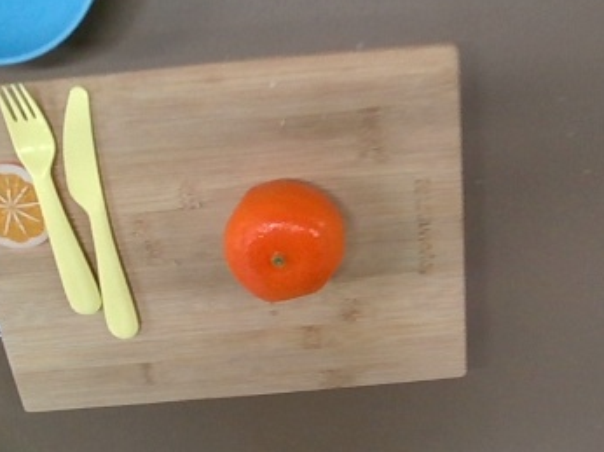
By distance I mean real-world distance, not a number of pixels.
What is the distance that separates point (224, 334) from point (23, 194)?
161mm

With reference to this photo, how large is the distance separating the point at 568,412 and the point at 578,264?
0.125 m

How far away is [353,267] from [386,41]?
0.151m

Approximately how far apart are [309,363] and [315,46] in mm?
222

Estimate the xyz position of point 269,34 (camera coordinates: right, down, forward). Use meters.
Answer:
(-0.019, -0.119, 0.423)

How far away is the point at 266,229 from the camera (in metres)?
0.395

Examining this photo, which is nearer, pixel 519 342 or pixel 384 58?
pixel 384 58

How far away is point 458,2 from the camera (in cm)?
41.1

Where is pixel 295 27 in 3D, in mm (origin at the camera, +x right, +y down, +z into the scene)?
(-3, -123, 421)

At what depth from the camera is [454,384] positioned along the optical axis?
1.651ft

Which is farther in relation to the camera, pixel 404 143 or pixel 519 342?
pixel 519 342

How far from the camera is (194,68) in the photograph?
42.0 cm

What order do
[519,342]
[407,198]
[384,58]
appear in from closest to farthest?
[384,58] → [407,198] → [519,342]

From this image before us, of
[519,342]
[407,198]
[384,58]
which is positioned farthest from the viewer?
[519,342]

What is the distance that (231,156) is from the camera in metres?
0.438

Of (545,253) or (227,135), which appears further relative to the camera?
(545,253)

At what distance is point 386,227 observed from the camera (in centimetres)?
45.2

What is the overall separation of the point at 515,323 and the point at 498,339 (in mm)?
18

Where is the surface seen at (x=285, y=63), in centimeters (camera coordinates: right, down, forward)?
(-1.0, -9.9, 41.7)

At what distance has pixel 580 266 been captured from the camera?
0.467m

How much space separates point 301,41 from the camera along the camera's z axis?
42.3 centimetres

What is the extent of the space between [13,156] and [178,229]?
0.112m

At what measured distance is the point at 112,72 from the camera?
43.5 cm
